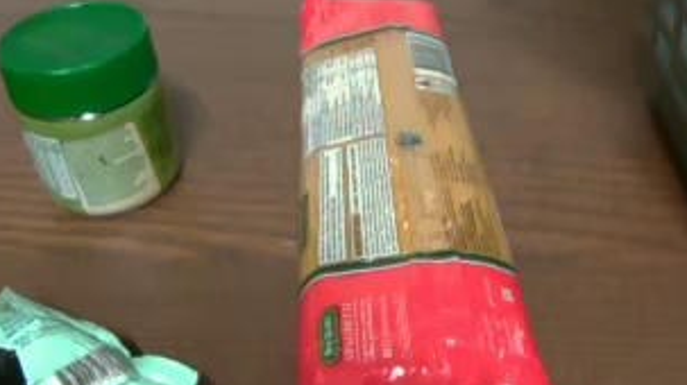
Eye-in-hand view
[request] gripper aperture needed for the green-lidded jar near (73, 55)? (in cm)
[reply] 6.0 cm
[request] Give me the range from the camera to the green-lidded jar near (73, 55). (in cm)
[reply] 31.6 cm
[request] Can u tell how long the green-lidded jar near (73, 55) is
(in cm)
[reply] 9.9 cm
